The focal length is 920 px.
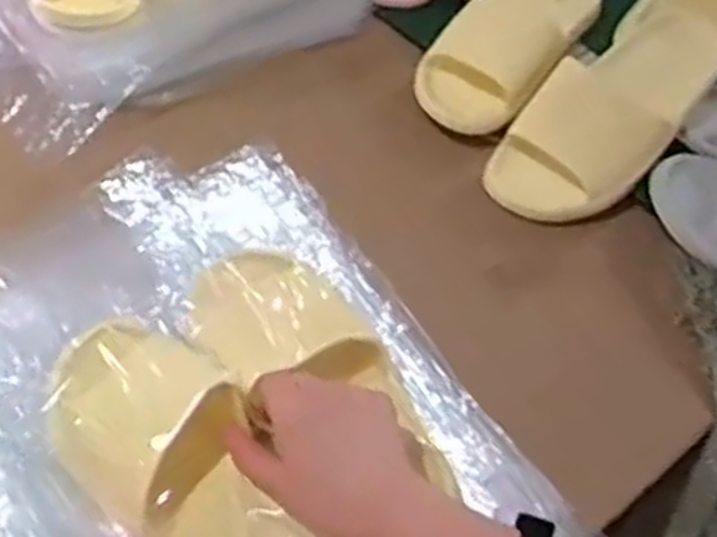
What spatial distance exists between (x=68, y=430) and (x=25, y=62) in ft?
1.307

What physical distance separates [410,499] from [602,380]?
0.945ft

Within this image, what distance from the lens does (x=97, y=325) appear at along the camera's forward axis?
2.084 ft

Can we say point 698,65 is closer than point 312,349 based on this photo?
No

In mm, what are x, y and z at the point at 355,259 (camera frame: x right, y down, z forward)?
(-3, -8, 688)

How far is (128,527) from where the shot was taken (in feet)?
1.887

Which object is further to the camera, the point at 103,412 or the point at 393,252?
the point at 393,252

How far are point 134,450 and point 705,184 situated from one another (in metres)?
0.492

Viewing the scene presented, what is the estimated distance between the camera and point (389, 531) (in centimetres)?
53.3

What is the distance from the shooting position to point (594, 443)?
772 mm

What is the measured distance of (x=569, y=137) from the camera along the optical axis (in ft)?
2.549

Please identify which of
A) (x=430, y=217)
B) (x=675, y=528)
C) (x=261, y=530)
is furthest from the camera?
(x=430, y=217)

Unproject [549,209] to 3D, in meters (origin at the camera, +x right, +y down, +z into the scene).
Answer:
(0.159, -0.050, 0.775)

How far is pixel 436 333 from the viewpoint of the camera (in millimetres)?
797

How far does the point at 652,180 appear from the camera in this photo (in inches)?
30.60

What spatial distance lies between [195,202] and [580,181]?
319 millimetres

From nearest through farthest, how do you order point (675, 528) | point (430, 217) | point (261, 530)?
point (261, 530), point (675, 528), point (430, 217)

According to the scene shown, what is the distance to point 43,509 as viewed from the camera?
58.2 cm

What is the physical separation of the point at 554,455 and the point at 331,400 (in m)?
0.286

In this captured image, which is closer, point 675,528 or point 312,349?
point 312,349

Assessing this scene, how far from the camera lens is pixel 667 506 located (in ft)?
2.311

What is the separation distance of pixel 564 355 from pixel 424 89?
0.874 ft

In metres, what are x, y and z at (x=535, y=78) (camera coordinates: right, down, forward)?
(0.157, -0.170, 0.817)
